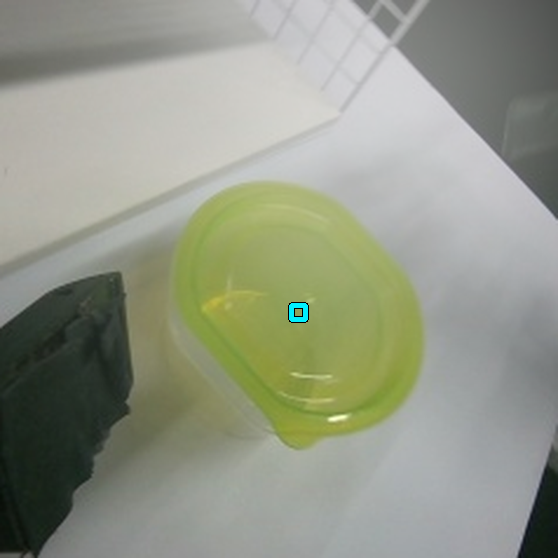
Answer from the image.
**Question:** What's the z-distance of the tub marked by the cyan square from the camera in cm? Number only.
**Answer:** 18.8

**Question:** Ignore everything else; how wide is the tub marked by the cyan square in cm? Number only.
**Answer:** 10.1

